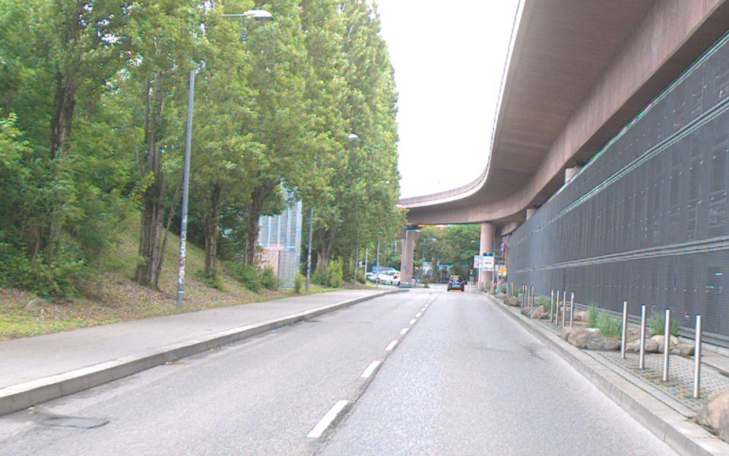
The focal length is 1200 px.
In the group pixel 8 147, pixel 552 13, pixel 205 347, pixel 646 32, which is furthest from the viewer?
pixel 552 13

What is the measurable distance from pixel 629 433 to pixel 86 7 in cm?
2120

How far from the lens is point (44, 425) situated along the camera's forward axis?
1196 cm

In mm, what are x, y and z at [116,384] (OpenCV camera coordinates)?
(-3214, 1948, 16008)

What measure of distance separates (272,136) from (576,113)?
22.0m

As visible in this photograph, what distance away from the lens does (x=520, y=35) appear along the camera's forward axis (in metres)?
46.9

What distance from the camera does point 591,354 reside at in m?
19.6

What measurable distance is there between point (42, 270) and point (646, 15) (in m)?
21.6

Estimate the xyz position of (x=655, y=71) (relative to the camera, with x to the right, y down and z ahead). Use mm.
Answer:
(9248, -4777, 37730)

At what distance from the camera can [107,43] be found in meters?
29.5

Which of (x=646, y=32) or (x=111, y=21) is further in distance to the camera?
(x=646, y=32)

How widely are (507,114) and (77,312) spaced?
153 ft

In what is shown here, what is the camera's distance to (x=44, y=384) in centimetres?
1392

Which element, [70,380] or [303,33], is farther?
[303,33]

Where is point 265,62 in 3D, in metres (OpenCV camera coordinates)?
(-3.89, -6.29, 48.89)

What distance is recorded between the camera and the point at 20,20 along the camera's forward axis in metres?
29.4

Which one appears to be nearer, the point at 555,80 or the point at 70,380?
the point at 70,380

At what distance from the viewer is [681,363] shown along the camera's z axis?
18.7 meters

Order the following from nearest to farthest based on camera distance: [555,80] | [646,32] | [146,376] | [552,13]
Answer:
[146,376], [646,32], [552,13], [555,80]

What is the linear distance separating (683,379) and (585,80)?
134ft

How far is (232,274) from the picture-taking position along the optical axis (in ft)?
195

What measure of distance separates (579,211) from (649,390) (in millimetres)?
40440

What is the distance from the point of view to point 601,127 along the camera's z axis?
52.2 metres
